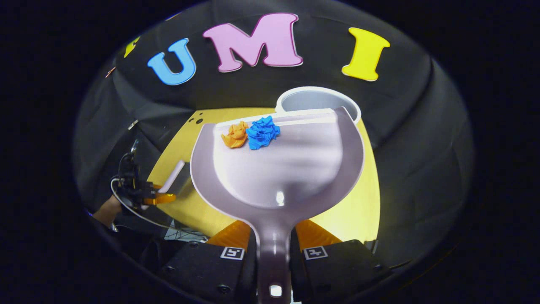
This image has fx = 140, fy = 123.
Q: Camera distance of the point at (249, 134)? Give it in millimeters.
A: Roughly 169 mm.
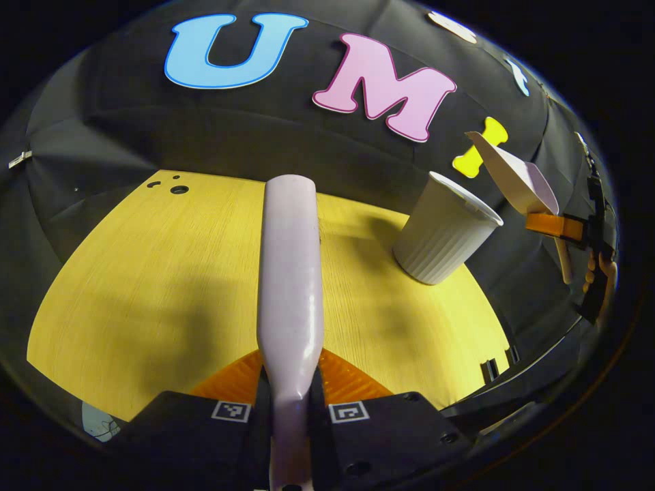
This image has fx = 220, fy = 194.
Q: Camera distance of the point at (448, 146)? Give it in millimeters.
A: Roughly 553 mm.
